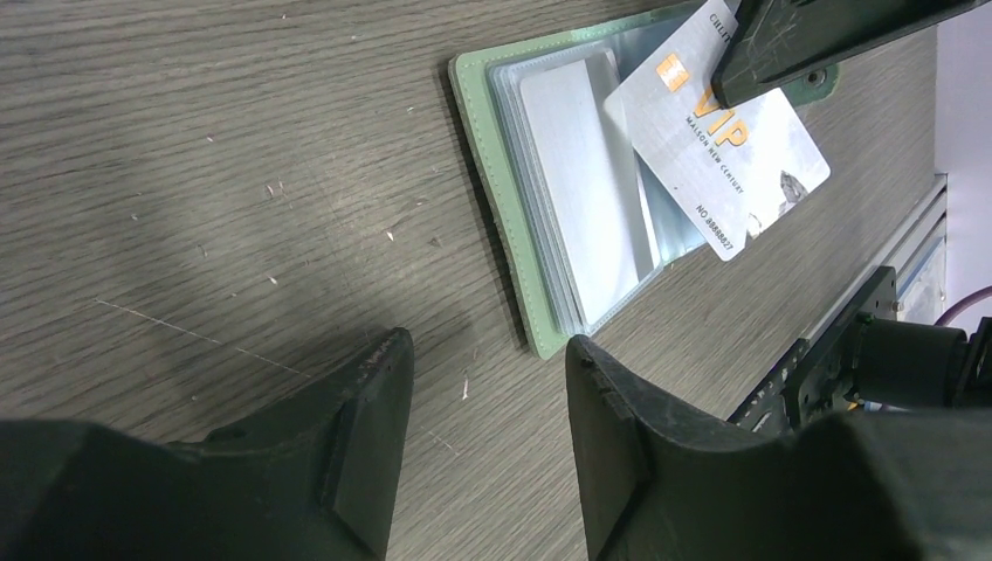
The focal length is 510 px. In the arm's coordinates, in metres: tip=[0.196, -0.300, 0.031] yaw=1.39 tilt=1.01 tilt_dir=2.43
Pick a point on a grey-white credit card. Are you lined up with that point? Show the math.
Grey-white credit card: at (716, 152)
Spot straight below the gripper: (453, 336)
Offset right in the picture ≈ 0.097 m
Offset up in the picture ≈ 0.066 m
Picture right, in the arm's axes = (cos(yaw), sin(yaw)) = (cos(1.39), sin(1.39)) = (0.180, 0.984)
Picture up, in the arm's axes = (-sin(yaw), cos(yaw)) = (-0.984, 0.180)
Move = offset right · picture right + offset up · picture up = 0.097 · (0.180, 0.984) + 0.066 · (-0.984, 0.180) = (-0.047, 0.107) m
New position = tip + move = (0.196, -0.300) + (-0.047, 0.107) = (0.149, -0.193) m
Length of the move = √((-0.047)² + 0.107²) = 0.117 m
Lined up (within 0.02 m)? 0.117 ≥ 0.02, so no
